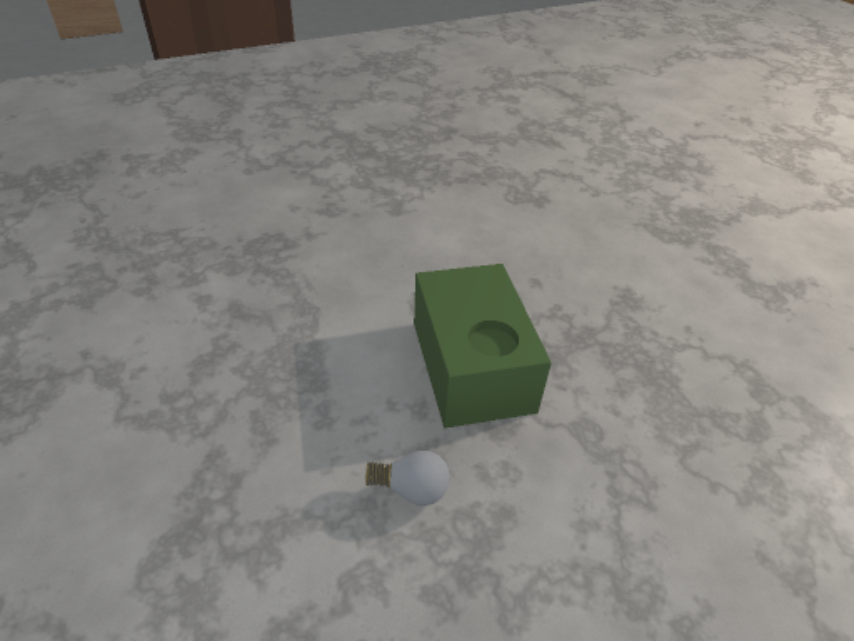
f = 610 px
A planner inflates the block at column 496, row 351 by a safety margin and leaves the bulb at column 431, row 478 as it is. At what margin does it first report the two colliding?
32 millimetres.
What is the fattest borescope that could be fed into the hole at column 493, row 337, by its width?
32 millimetres.
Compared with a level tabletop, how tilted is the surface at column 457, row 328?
0°.
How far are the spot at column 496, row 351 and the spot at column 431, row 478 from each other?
92 millimetres.
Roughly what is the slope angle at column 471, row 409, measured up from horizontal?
90°.
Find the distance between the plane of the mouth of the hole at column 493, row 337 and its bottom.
7 millimetres.
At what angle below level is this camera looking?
44°.
